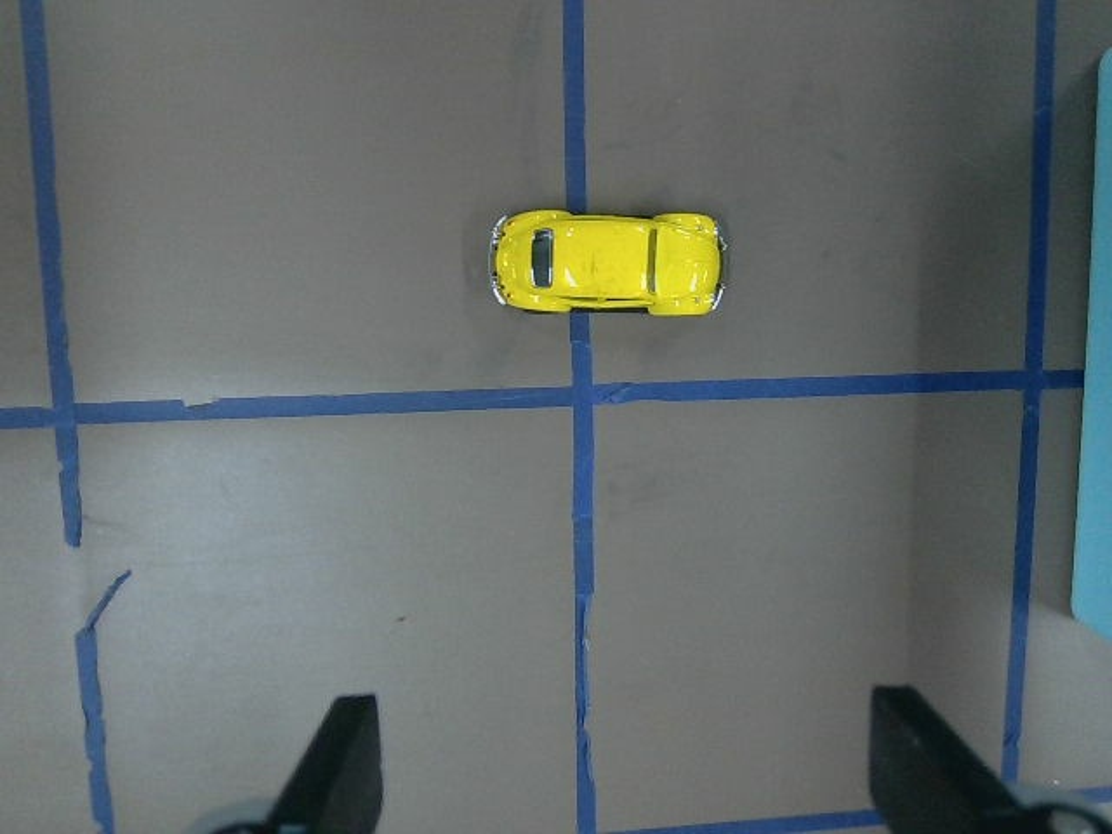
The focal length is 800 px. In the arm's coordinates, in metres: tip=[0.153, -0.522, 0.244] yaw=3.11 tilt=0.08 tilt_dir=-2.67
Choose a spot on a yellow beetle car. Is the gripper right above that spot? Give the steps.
Yellow beetle car: pixel (558, 261)
Where the gripper would land: (550, 506)
Error right in the picture: about 0.003 m
Error up in the picture: about 0.117 m
Picture right, in the arm's axes = (cos(yaw), sin(yaw)) = (cos(3.11), sin(3.11)) = (-1.000, 0.032)
Picture up, in the arm's axes = (-sin(yaw), cos(yaw)) = (-0.032, -1.000)
Move = error right * picture right + error up * picture up = 0.003 * (-1.000, 0.032) + 0.117 * (-0.032, -1.000) = (-0.007, -0.117) m
Target = tip + move = (0.153, -0.522) + (-0.007, -0.117) = (0.146, -0.639) m
Distance to move = sqrt((-0.007)^2 + (-0.117)^2) = 0.117 m
Lined up (within 0.02 m)? 0.117 >= 0.02, so no
